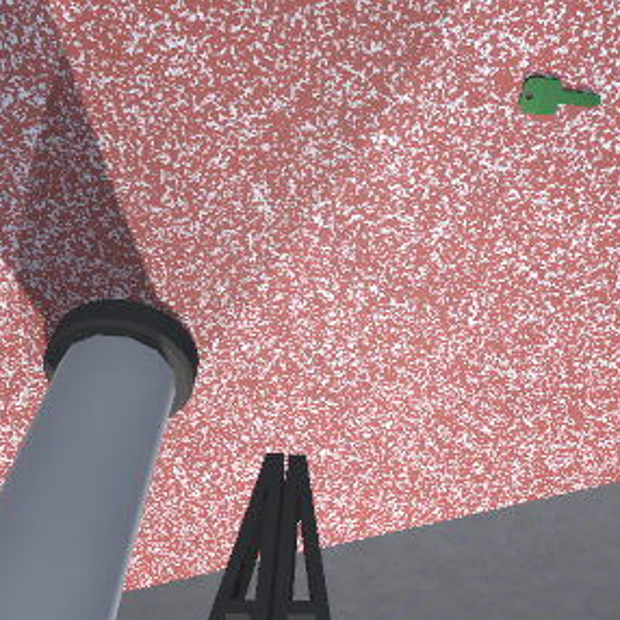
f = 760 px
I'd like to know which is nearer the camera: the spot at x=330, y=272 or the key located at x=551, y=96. the key located at x=551, y=96
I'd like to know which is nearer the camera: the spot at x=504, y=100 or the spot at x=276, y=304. the spot at x=504, y=100
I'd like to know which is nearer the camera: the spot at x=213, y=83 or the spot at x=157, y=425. the spot at x=213, y=83
